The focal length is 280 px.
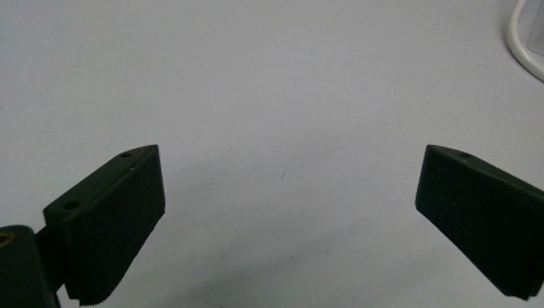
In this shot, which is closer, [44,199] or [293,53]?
[44,199]

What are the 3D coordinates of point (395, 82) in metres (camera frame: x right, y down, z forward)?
(0.090, -0.052, 0.201)

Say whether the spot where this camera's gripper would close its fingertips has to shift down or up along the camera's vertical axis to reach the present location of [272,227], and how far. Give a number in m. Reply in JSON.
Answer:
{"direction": "down", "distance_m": 0.035}

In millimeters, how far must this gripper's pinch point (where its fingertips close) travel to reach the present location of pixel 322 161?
54

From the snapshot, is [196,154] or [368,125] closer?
[196,154]

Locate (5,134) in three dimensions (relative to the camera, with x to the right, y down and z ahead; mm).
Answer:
(-142, -11, 148)

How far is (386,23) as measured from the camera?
0.779 ft

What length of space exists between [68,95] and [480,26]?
1.096 ft

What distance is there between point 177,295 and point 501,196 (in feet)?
0.40

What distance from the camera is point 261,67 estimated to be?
0.19 meters

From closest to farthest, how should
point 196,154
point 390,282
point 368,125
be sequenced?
1. point 390,282
2. point 196,154
3. point 368,125

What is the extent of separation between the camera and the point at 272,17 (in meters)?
0.22

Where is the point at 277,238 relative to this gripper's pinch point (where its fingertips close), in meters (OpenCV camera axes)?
(-0.007, 0.039, 0.026)

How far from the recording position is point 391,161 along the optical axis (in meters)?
0.17

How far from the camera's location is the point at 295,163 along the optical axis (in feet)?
0.52

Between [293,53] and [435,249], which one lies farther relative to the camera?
[293,53]

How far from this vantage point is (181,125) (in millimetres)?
163

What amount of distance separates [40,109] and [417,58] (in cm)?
25.9

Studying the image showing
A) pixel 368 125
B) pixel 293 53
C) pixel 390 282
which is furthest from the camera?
pixel 293 53

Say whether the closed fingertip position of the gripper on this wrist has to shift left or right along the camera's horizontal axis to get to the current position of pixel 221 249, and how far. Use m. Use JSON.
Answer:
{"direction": "left", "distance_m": 0.034}

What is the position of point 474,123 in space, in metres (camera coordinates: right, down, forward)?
(0.138, -0.021, 0.189)

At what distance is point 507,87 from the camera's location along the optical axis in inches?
8.36

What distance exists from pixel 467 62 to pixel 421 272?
7.08 inches

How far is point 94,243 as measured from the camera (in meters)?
0.06

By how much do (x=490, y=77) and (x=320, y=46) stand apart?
0.14 metres

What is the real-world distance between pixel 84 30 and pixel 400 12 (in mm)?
257

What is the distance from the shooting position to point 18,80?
166 millimetres
